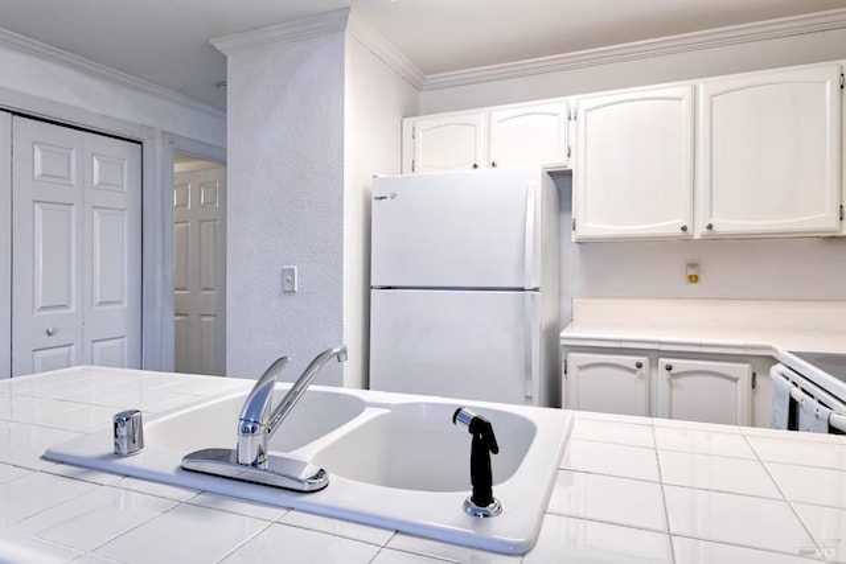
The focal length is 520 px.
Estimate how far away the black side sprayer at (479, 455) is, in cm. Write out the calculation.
Edges: (467, 408), (481, 517)
True span ≈ 13.3 cm
Span in pixels = √((481 - 467)² + (517 - 408)²) = 110 px
Depth = focal length × true span / span in pixels = 520 × 13.3 / 110 = 62.9 cm
